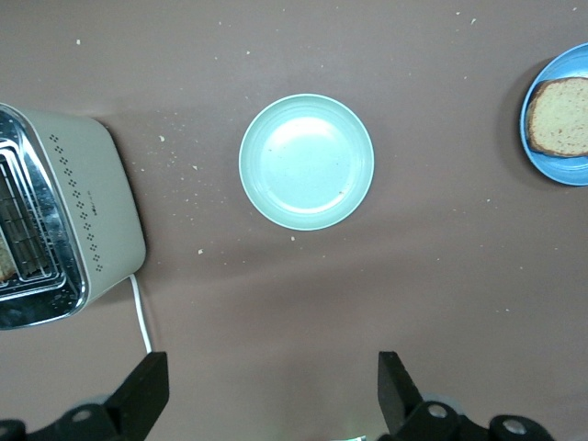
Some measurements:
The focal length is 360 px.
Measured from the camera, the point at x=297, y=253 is 22.7 in away.
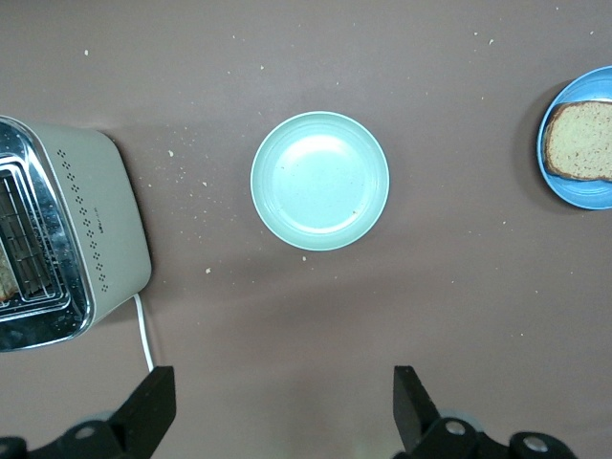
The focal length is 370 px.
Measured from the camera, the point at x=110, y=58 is 20.5 in away.
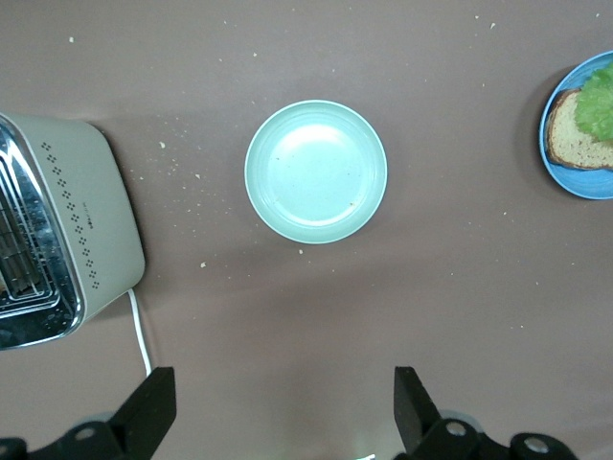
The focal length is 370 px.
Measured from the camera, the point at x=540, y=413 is 24.9 in away.
